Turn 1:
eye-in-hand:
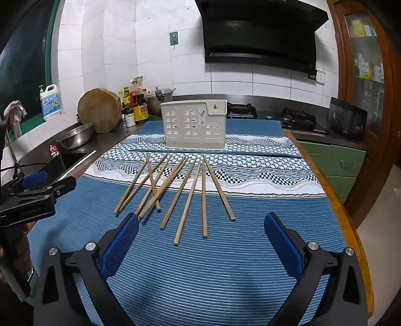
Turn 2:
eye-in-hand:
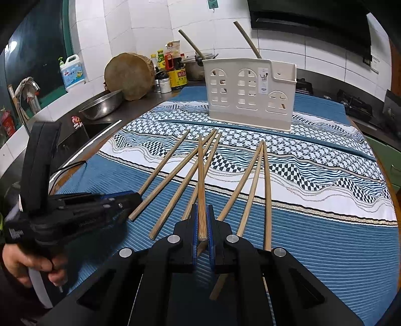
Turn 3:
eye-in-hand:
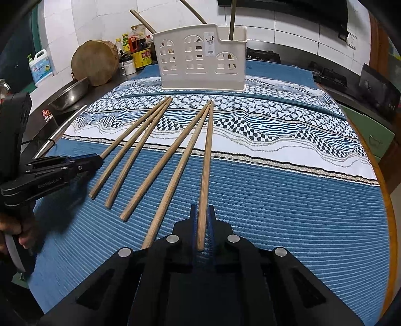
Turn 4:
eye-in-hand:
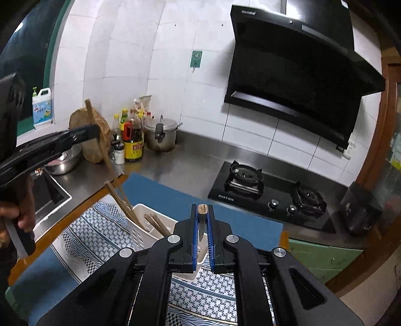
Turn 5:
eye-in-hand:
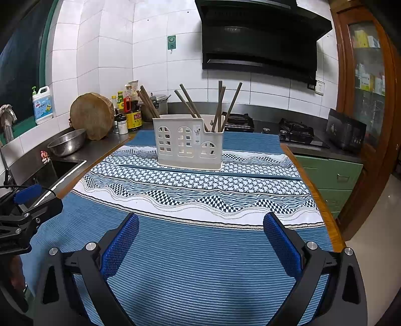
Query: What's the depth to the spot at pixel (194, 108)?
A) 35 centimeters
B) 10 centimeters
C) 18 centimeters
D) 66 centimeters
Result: A
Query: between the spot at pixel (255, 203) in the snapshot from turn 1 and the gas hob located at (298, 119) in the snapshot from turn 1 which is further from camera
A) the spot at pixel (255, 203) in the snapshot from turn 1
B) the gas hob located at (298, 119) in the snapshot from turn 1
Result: B
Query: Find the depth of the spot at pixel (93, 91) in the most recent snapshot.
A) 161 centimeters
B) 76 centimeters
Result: B
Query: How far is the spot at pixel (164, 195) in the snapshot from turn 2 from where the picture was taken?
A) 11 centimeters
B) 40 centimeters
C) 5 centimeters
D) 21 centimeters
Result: D
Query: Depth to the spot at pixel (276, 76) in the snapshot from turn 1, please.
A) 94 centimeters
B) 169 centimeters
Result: A
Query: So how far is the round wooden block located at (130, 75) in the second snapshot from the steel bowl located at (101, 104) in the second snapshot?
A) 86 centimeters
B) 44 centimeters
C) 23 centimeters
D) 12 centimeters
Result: C
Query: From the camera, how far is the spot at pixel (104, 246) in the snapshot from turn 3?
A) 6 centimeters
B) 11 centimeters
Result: B
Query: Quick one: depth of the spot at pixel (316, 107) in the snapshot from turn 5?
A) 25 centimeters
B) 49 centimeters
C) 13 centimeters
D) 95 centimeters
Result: D
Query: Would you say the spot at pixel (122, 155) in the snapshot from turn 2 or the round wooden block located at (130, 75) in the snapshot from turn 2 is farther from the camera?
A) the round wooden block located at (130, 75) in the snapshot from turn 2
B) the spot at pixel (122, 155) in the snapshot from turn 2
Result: A
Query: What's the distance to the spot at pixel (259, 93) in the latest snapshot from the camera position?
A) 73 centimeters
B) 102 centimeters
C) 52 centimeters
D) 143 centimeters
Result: B
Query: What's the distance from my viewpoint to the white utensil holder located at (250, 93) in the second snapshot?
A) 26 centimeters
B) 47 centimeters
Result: A
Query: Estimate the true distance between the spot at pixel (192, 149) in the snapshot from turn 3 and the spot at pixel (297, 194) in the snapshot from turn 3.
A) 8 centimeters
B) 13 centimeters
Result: B
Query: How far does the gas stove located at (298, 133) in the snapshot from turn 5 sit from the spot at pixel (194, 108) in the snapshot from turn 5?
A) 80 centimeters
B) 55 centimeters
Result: A
